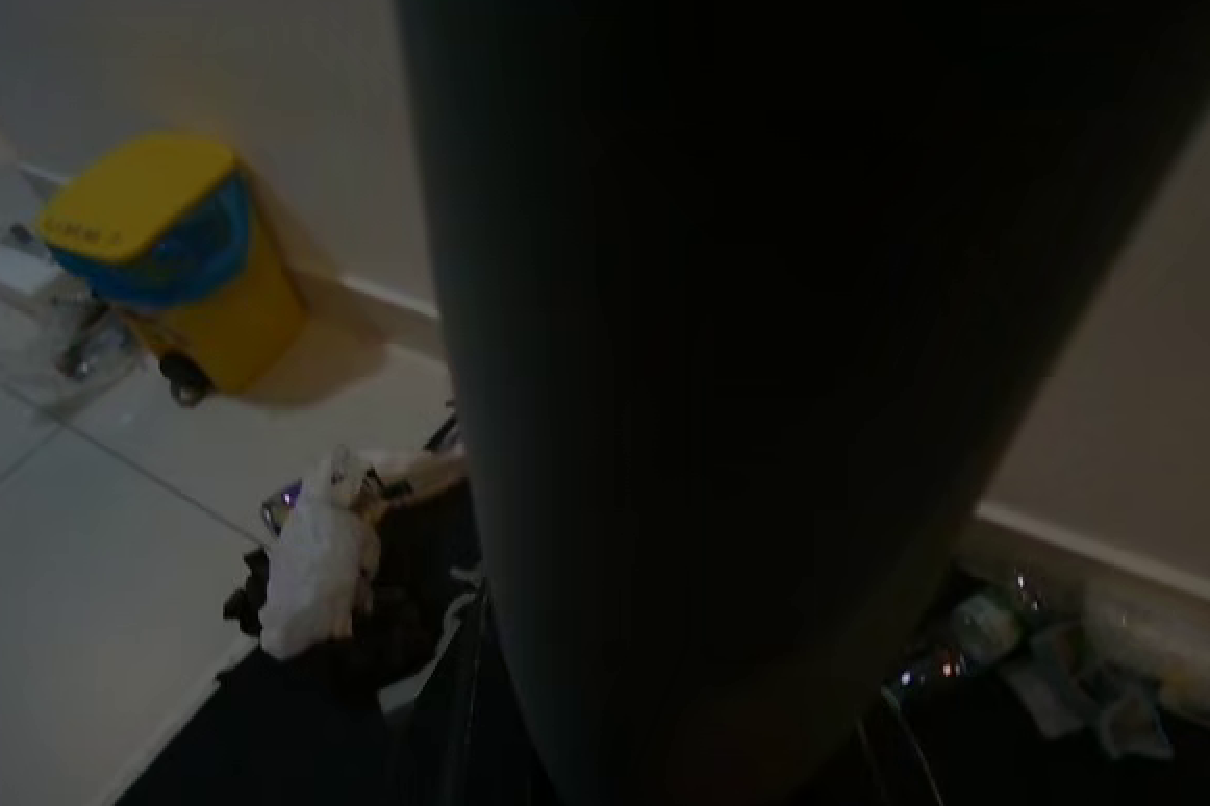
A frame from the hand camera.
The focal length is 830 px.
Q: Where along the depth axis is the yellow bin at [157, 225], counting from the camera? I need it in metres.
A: 0.781 metres.
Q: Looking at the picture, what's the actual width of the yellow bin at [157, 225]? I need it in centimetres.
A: 16.9 centimetres.
